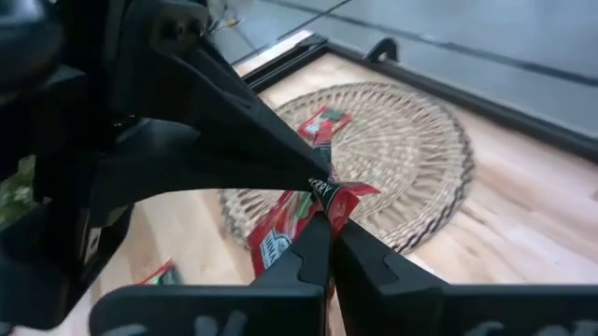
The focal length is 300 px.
Under 3 centimetres from my fingertips to the red sachet seen at (333,197)? True or false? True
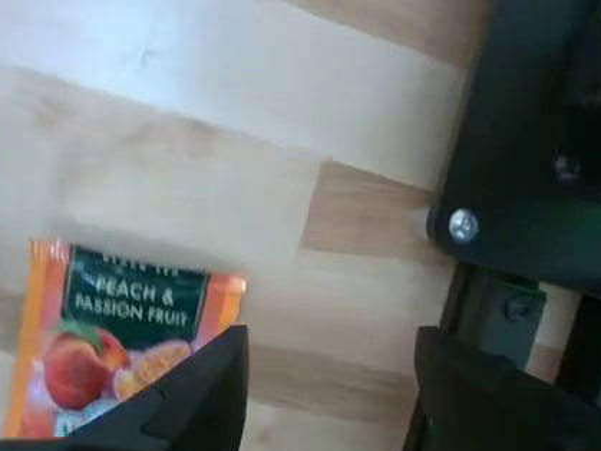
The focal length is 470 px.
Under 5.1 centimetres from my fingertips to the orange tea sachet seen at (122,315)? True or false? False
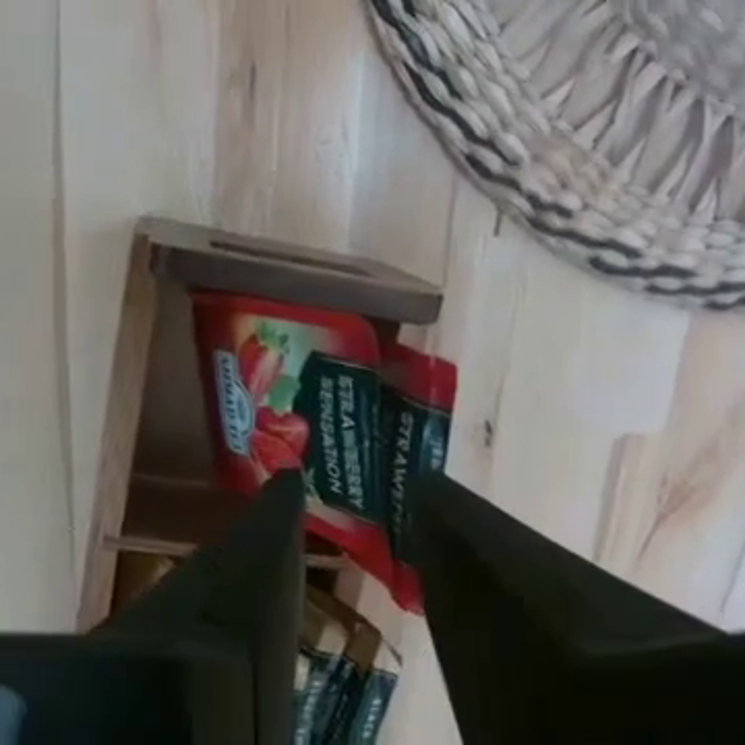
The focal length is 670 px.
Under 10 centimetres from my fingertips to the red paper tea packet seen at (288,354)? True or false? True
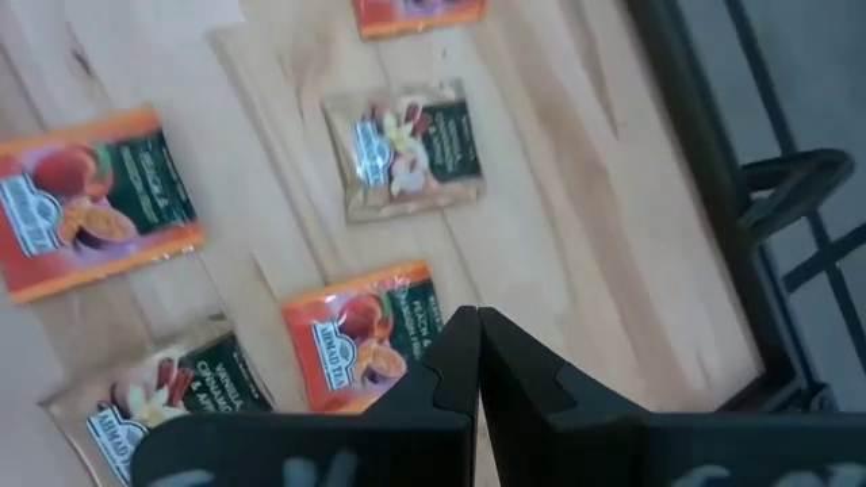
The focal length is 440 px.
Under 8 centimetres from my fingertips to the orange tea sachet seen at (366,323)? True or false? False
